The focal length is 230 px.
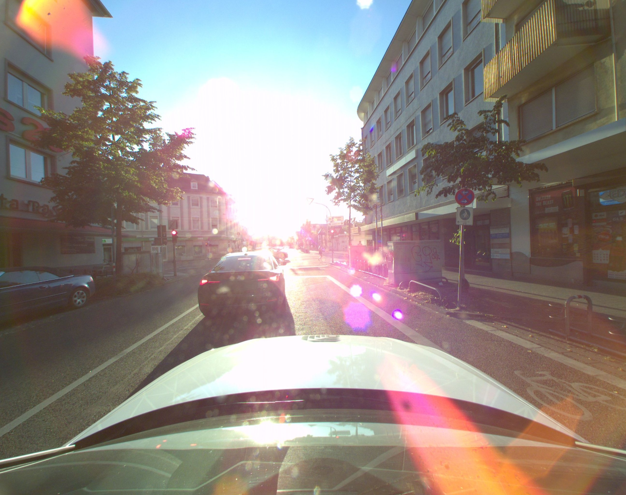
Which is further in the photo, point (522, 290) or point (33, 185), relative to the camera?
point (33, 185)

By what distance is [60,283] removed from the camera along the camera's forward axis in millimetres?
6444

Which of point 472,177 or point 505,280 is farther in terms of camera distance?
point 505,280

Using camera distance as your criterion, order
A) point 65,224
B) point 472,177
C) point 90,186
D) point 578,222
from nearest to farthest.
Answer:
point 472,177, point 578,222, point 90,186, point 65,224

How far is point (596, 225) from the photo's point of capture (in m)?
6.83

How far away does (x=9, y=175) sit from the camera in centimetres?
935

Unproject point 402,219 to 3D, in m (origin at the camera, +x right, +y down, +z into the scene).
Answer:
(5.28, -1.62, 14.48)

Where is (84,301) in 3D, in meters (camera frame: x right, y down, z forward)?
(-7.19, 1.69, 7.22)

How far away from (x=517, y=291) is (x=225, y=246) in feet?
135

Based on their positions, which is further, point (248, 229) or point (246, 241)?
point (248, 229)

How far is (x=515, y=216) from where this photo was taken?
9.19 meters

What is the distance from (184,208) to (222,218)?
19.5ft

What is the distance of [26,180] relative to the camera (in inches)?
401

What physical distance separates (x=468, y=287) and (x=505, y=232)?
3.84 metres

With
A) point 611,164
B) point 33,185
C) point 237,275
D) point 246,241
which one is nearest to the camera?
point 237,275

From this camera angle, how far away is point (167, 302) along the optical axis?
7.12 metres

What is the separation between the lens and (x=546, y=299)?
19.1ft

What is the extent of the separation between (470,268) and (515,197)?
407 centimetres

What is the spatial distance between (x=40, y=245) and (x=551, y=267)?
67.4 feet

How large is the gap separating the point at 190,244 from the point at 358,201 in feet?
107

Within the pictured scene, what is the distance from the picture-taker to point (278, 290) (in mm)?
4892

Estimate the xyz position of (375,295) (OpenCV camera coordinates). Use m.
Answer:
(1.81, 1.53, 7.35)

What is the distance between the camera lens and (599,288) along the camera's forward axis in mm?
6587
